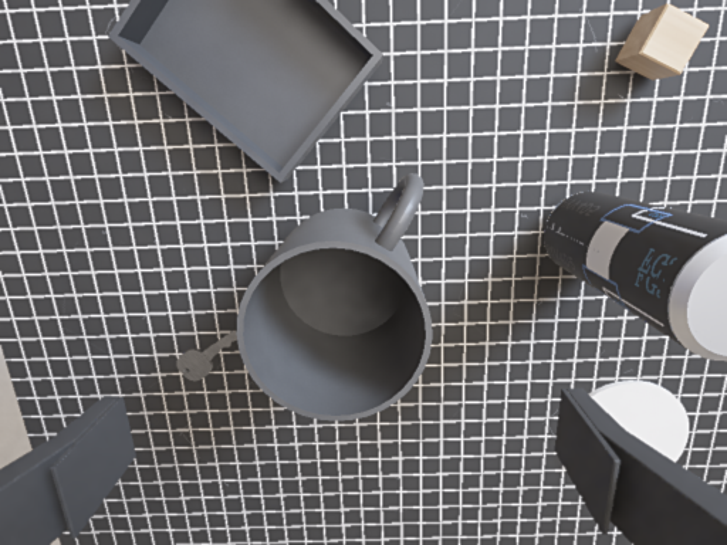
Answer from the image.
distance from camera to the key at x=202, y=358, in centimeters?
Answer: 31.8 cm.
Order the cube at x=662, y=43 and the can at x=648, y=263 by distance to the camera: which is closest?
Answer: The can is closest.
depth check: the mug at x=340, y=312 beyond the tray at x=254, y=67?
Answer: yep
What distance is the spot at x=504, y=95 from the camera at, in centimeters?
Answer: The camera is 27.0 cm from the spot at x=504, y=95.
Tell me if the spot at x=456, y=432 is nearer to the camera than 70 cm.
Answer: yep
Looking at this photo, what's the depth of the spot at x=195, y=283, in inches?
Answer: Its depth is about 12.0 in.
